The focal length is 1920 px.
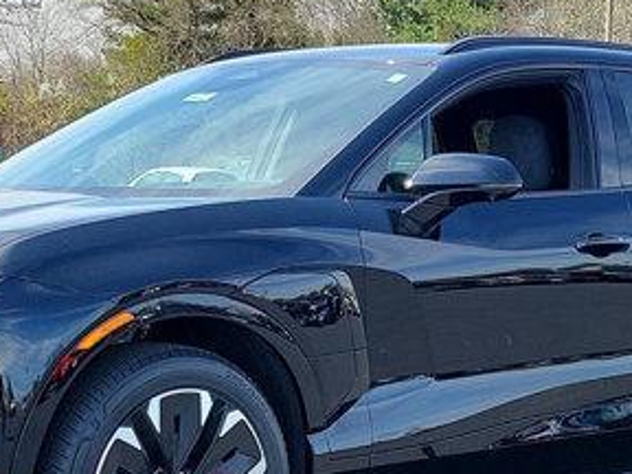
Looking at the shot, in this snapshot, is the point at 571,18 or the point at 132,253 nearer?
the point at 132,253

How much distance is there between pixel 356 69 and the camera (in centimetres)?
613

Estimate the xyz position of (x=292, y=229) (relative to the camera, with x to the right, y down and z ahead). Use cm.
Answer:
(-6, -2, 529)

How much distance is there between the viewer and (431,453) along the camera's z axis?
5.54 meters

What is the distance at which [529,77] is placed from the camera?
6.22 meters

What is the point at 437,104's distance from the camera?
585 centimetres

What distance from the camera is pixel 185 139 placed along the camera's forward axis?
5990mm

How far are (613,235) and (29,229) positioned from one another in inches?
80.1

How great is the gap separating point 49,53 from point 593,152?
57.9 m

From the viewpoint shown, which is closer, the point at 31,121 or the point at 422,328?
the point at 422,328

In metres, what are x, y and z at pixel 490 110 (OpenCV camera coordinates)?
(0.56, -0.40, 6.16)

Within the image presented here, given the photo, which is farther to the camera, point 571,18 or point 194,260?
point 571,18

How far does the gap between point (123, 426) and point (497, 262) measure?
53.5 inches

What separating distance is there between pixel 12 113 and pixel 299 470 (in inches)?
1976

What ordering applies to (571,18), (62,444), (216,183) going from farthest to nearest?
(571,18) → (216,183) → (62,444)

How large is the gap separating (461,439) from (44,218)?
1428mm

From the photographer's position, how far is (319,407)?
5.30 meters

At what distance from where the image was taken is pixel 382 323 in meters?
5.41

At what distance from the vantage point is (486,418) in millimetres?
5659

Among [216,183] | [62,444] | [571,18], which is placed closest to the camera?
[62,444]

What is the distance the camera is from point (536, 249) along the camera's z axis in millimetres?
5812

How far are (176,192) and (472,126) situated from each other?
106 centimetres

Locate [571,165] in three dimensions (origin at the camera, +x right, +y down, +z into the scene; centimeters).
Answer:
(82, -23, 622)
